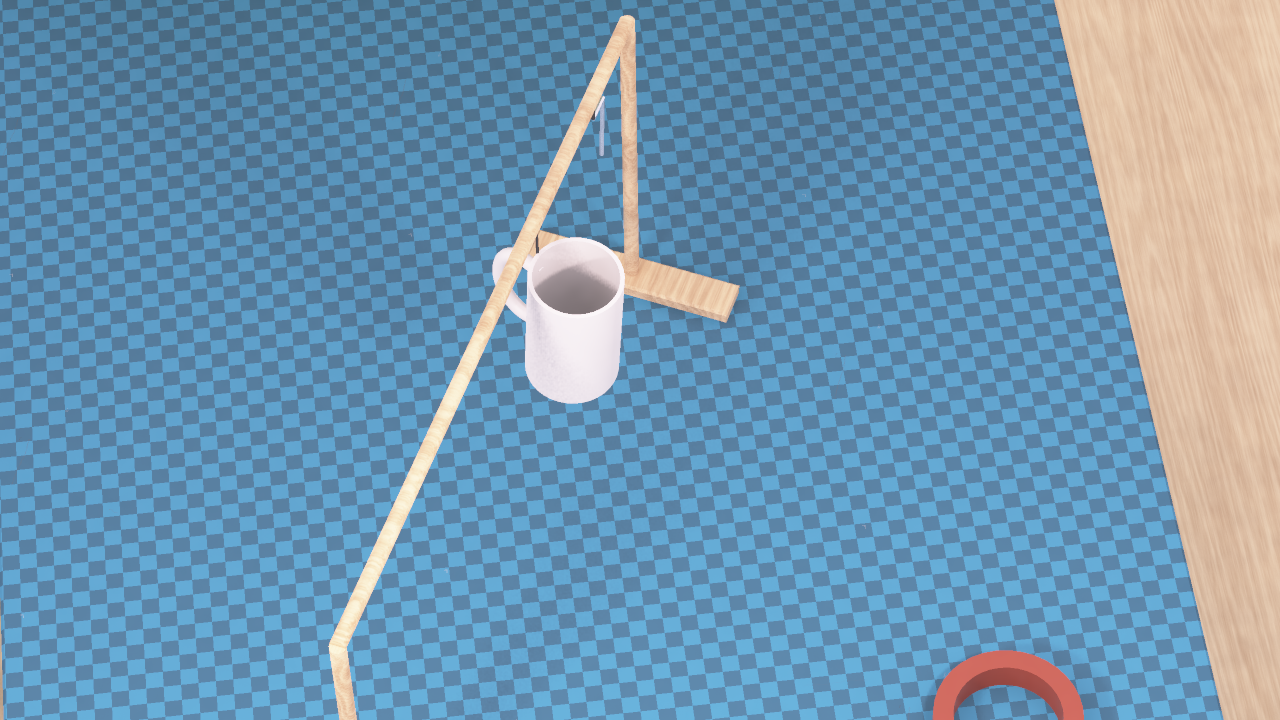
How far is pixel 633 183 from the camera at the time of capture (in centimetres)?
279.4

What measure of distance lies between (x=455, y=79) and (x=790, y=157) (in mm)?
272

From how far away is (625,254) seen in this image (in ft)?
9.411

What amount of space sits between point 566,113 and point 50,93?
1.326 ft

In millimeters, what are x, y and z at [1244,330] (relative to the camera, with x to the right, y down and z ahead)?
(585, -29, 3727)

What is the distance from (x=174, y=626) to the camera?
8.959 feet

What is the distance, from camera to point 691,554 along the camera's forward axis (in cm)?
276.1

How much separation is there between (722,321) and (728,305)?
13mm

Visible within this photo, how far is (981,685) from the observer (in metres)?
2.691

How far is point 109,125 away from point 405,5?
256mm

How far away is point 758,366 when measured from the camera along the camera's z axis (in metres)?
2.854

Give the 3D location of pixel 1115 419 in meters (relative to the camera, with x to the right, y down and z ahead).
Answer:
(0.349, 0.044, 2.824)

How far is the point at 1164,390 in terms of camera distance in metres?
3.688

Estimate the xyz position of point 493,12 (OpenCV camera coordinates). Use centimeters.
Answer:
(-11.6, -27.5, 305.2)

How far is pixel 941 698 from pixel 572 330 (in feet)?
1.215

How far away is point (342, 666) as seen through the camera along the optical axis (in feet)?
7.804

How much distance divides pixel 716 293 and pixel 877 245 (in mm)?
134

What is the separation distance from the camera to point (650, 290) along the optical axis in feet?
9.449
